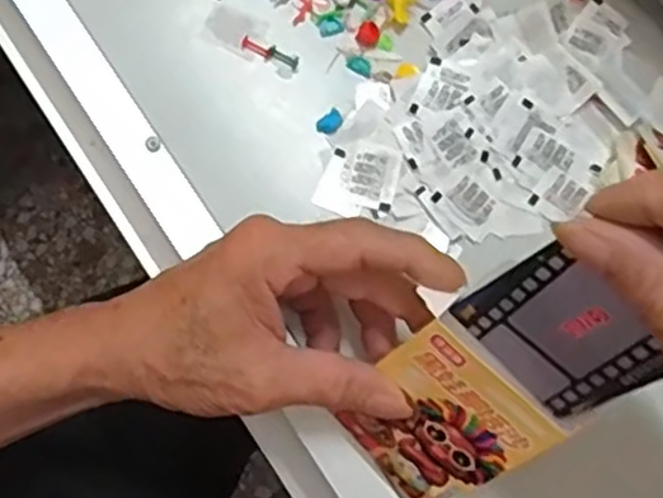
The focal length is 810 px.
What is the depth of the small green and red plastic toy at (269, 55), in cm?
41.8
